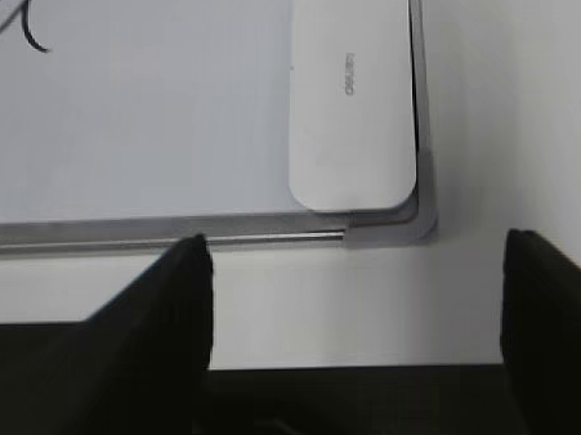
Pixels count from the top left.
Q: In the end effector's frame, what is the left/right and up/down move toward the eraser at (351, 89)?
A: It's 0.1 inches right and 1.4 inches down in the gripper's frame.
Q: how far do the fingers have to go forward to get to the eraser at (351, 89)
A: The eraser at (351, 89): 8.1 inches.
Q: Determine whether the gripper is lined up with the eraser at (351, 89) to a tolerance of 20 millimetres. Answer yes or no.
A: no
